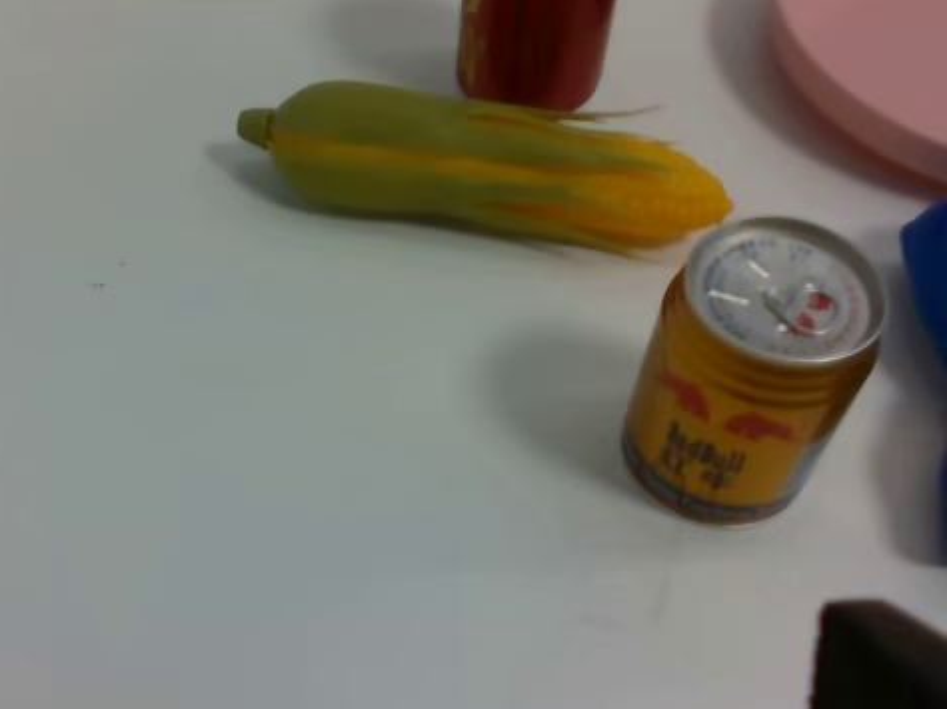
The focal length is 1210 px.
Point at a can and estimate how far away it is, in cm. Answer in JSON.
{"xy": [768, 334], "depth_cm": 34.8}
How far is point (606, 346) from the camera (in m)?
0.46
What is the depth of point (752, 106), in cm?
54.6
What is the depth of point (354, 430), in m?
0.43
